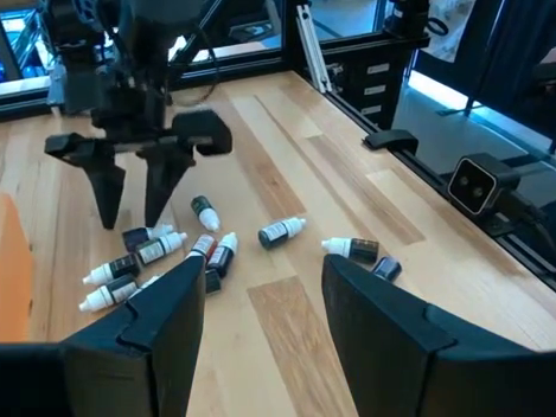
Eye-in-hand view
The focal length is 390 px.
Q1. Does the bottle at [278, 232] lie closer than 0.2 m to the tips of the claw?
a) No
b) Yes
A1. a) No

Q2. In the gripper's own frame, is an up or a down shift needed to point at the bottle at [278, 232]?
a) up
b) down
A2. b) down

